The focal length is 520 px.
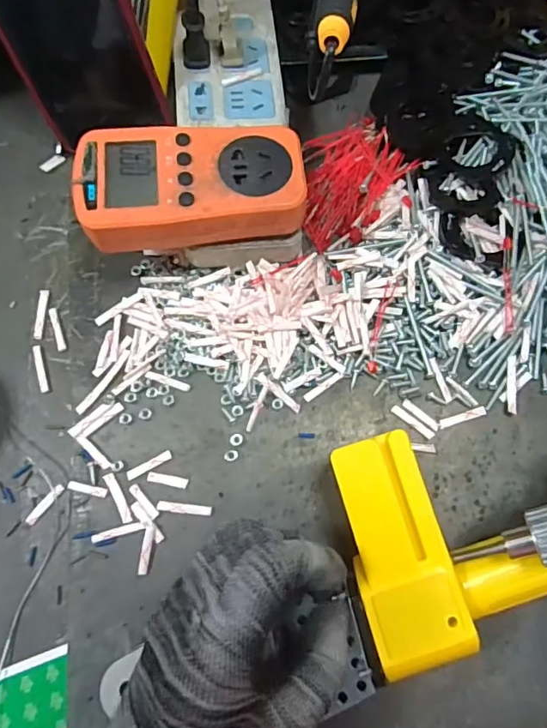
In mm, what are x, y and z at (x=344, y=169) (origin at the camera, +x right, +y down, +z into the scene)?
(53, -142, 364)

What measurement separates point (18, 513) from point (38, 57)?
0.282 metres

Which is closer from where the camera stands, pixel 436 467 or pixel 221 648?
pixel 221 648

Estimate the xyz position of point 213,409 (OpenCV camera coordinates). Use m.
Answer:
(-0.036, 0.027, 0.334)

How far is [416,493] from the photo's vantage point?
0.861 ft

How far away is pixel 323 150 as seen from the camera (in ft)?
1.221

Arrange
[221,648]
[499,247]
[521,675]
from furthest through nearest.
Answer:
1. [499,247]
2. [521,675]
3. [221,648]

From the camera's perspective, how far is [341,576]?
0.780 ft

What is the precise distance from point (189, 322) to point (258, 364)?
54mm

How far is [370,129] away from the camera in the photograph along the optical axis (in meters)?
0.374

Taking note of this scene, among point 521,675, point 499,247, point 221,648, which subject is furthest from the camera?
point 499,247

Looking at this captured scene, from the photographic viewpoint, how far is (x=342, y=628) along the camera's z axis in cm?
25.0

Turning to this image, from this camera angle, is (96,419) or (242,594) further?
(96,419)

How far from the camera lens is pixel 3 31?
12.75 inches

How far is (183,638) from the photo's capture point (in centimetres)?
21.6

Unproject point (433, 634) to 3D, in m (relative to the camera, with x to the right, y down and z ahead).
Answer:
(0.077, 0.127, 0.251)

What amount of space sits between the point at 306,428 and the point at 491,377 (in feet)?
0.408

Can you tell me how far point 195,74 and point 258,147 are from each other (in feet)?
0.362

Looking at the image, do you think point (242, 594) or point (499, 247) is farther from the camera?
point (499, 247)

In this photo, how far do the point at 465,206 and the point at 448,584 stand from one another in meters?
0.237

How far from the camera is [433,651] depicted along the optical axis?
0.250 metres

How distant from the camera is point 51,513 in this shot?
323 millimetres

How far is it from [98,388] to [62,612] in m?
0.126
